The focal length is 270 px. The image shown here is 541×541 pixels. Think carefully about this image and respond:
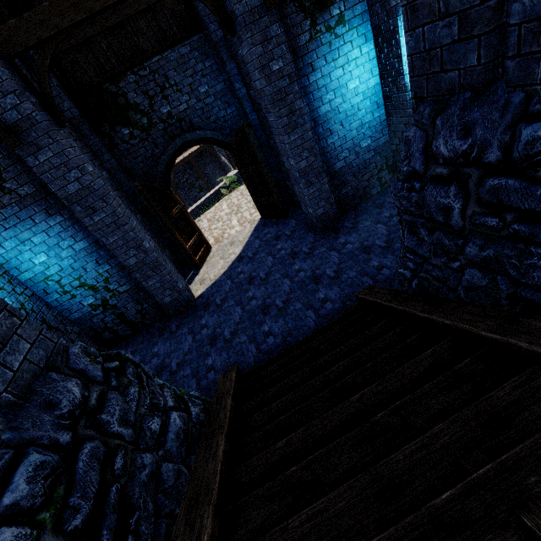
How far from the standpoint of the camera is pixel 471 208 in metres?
2.43

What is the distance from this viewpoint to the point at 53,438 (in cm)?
205

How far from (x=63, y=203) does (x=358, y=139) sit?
781cm

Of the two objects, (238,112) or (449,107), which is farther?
(238,112)

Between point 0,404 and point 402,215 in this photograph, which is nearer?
point 0,404

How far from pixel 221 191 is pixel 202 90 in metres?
9.10

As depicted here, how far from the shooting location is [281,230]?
967 centimetres

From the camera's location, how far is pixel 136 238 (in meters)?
6.86

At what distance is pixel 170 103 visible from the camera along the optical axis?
334 inches

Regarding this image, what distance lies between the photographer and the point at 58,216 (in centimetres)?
639

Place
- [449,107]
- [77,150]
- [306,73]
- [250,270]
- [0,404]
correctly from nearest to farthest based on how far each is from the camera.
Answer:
[0,404]
[449,107]
[77,150]
[306,73]
[250,270]

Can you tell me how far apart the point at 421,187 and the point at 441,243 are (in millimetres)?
653

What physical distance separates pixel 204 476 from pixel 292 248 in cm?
659

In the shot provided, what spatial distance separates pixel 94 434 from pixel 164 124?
9.03 m

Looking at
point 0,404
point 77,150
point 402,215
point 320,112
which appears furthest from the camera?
point 320,112

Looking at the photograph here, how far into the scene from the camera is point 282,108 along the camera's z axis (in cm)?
654

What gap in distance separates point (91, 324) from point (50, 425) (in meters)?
6.72

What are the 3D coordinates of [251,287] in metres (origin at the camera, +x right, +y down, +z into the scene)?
(-0.55, 0.50, 7.77)

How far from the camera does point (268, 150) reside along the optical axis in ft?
31.5

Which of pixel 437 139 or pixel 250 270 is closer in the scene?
pixel 437 139

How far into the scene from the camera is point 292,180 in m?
8.06

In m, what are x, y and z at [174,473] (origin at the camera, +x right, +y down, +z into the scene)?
(-0.97, 2.05, 2.73)

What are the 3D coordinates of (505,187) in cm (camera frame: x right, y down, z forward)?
(183, -65, 210)
